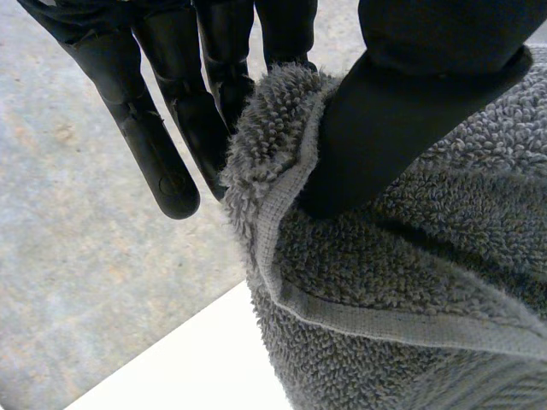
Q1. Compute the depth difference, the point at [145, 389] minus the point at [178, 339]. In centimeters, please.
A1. Approximately -8.6 cm.

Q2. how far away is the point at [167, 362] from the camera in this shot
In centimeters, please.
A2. Approximately 55.7 cm.

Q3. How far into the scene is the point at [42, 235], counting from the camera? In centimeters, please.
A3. Approximately 57.7 cm.

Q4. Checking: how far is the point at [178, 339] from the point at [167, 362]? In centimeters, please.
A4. I get 5.2 cm.

